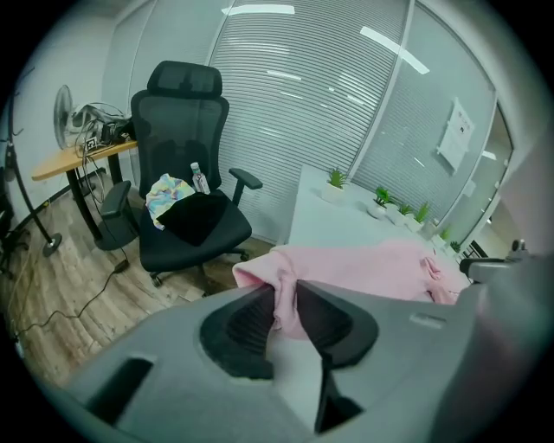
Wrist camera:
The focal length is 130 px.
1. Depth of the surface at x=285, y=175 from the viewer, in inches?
32.4 inches or so.
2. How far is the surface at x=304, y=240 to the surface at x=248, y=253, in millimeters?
Estimated: 870 millimeters.
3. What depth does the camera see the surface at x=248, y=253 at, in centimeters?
97.8 centimeters.
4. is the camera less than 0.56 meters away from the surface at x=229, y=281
no
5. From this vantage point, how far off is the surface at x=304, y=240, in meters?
Depth: 0.191 meters.
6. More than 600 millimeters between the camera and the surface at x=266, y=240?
yes
